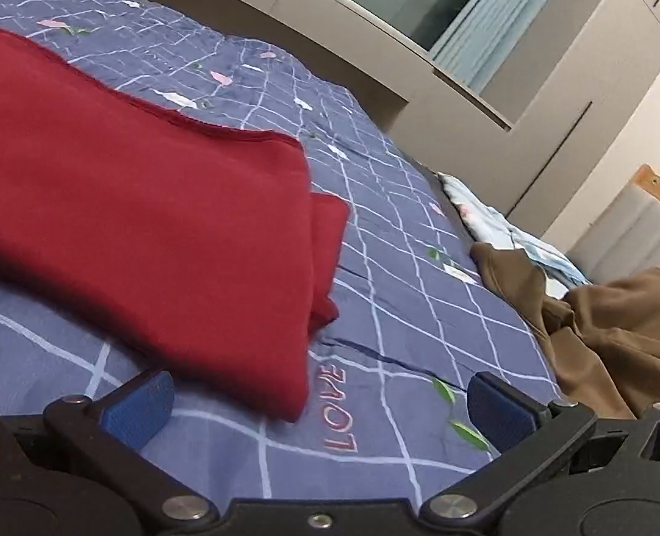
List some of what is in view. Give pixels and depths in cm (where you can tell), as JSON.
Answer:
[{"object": "light patterned cloth", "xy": [507, 230]}, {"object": "brown garment", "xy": [645, 334], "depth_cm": 62.0}]

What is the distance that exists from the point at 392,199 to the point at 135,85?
357 millimetres

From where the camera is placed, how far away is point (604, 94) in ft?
5.970

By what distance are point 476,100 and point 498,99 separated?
0.350m

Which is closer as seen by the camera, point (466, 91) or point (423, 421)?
point (423, 421)

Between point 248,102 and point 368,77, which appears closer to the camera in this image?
point 248,102

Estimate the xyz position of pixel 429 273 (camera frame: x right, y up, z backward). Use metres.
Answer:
(0.095, -0.005, -0.430)

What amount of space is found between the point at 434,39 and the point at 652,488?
2.722m

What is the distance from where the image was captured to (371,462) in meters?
0.181

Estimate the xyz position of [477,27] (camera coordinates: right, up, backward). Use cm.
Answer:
(76.5, 123.8, -203.0)

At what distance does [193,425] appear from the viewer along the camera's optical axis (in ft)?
0.464

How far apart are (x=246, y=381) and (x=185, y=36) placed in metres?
0.914

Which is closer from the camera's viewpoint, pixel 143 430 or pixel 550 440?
pixel 550 440

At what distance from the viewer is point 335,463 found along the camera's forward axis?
17.1 centimetres

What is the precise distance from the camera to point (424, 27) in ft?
7.565

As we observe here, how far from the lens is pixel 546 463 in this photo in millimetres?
66

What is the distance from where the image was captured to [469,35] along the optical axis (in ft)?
6.733

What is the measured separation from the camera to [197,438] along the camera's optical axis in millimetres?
138
